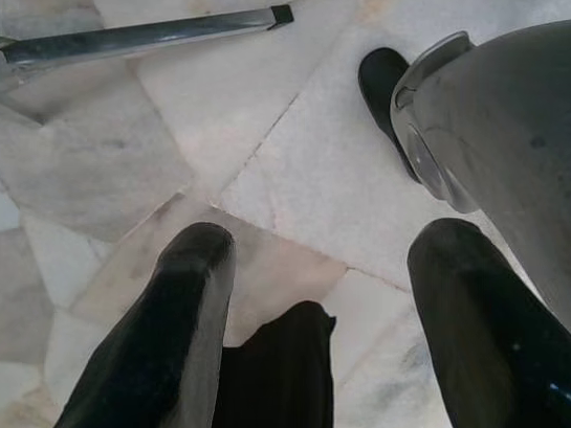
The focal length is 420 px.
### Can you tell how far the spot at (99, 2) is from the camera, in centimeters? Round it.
58 centimeters.

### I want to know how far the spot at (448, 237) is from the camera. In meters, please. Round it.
0.09 meters.

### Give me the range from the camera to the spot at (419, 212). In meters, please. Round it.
0.61 meters.

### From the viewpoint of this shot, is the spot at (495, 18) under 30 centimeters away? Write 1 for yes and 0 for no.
0

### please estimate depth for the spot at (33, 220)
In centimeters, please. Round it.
69 centimeters.

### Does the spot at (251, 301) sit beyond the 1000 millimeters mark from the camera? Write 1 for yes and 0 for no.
0

